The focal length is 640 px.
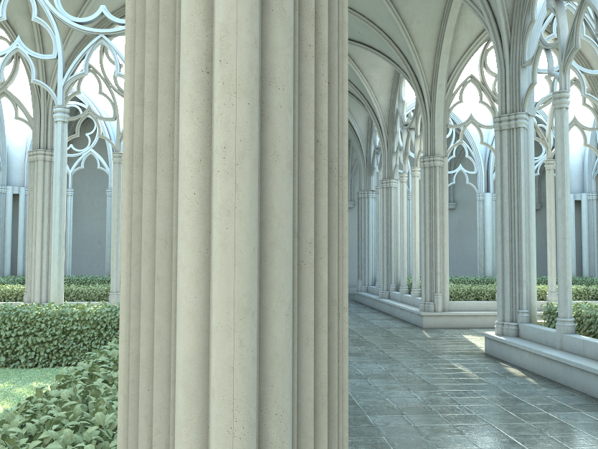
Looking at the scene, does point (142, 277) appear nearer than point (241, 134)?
No

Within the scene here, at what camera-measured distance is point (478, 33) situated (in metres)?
14.8

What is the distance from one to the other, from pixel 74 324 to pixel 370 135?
624 inches

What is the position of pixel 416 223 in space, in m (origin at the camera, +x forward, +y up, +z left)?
(17.01, 0.03, -3.15)

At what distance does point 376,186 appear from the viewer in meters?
21.7

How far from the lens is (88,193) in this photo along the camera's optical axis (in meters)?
27.1

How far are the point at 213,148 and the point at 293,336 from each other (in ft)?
1.92

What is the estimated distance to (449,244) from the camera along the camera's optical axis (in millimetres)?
28374

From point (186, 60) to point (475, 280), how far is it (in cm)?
2265

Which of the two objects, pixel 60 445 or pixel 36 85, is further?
pixel 36 85

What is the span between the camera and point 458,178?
2856cm

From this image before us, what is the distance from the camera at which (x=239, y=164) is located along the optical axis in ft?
5.55

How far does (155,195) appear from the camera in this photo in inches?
74.3

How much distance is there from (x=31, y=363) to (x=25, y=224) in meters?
15.1

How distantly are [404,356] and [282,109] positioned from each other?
9.41m

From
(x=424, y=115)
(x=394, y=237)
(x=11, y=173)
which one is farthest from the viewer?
(x=11, y=173)

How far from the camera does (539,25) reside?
35.7ft

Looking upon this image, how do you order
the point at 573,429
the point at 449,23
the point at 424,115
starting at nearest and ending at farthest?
the point at 573,429 < the point at 449,23 < the point at 424,115

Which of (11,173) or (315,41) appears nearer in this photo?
(315,41)

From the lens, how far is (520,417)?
21.9ft

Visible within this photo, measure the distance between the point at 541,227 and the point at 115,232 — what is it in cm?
2074

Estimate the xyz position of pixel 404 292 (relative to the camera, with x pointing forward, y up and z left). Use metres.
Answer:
(18.15, -1.93, -3.01)

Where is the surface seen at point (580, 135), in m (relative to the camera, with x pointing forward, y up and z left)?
(25.38, 3.53, -11.21)
